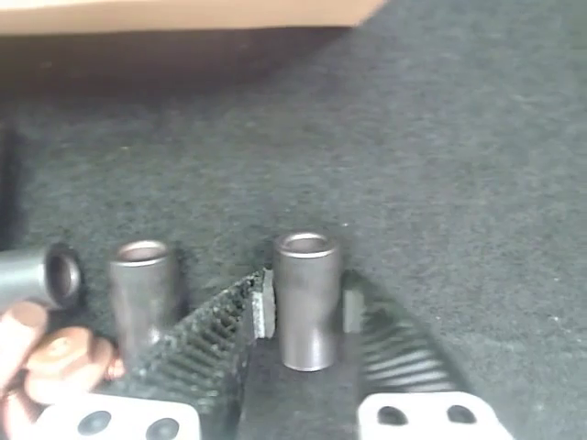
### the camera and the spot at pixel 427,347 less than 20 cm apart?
Yes

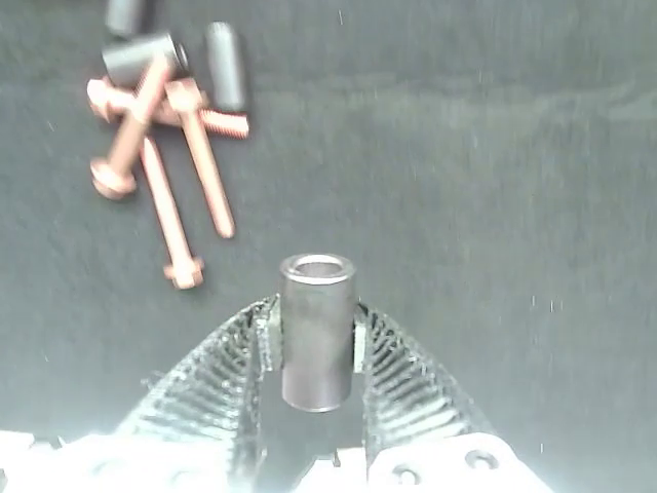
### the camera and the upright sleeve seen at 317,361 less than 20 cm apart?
Yes

